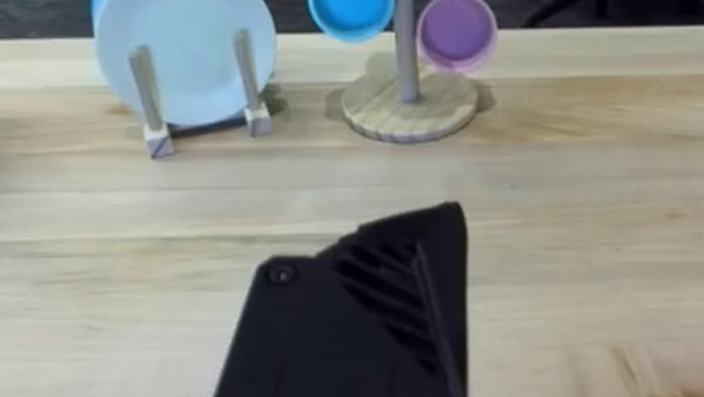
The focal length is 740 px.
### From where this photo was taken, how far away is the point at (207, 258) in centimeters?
about 44.8 cm

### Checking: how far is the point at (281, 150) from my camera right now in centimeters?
about 53.0 cm

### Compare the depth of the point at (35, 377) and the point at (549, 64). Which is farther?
the point at (549, 64)

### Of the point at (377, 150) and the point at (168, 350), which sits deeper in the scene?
the point at (377, 150)

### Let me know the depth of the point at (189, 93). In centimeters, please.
about 53.8 cm

